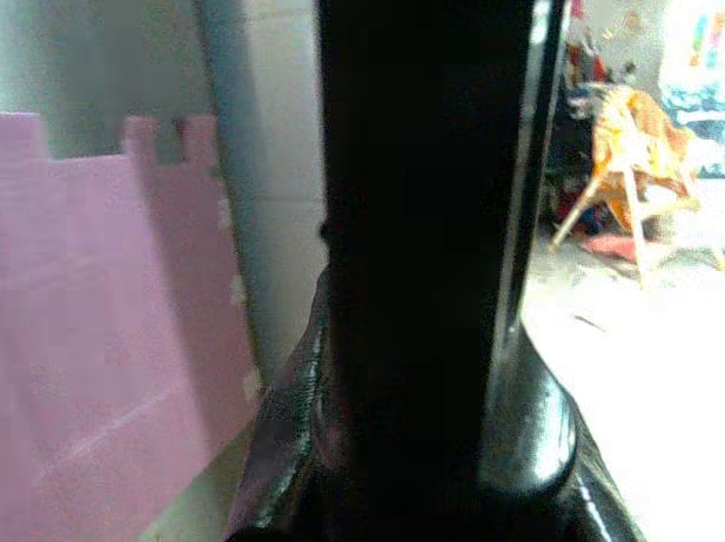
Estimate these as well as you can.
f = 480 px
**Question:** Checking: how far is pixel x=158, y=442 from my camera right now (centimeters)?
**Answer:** 52.0 centimeters

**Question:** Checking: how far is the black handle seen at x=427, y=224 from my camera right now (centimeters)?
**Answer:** 6.0 centimeters

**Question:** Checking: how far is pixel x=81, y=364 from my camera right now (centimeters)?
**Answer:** 43.5 centimeters

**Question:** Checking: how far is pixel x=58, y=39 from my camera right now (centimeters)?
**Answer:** 41.7 centimeters

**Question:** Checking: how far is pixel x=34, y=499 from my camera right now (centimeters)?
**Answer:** 39.9 centimeters

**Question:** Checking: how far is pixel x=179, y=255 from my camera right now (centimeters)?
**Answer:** 54.6 centimeters

